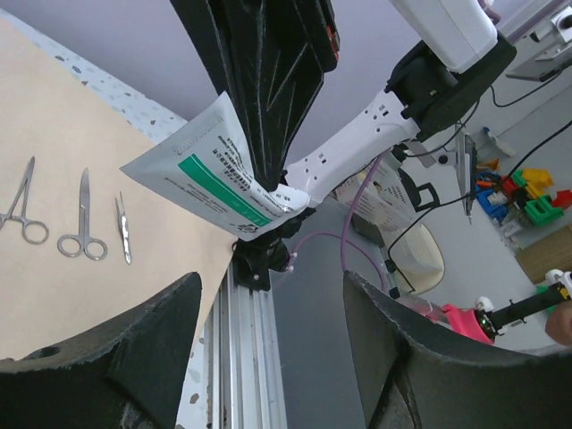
Query: Depth to the flat white pouch at <214, 179>, please.
A) 5.6 inches
B) 3.4 inches
C) 2.1 inches
Result: A
Query: Need to know if point <87, 208> is further from the camera than point <422, 318>.
A) No
B) Yes
Result: B
Query: Depth reading at point <450, 307>?
A) 80.3 inches
B) 22.1 inches
C) 42.2 inches
Result: C
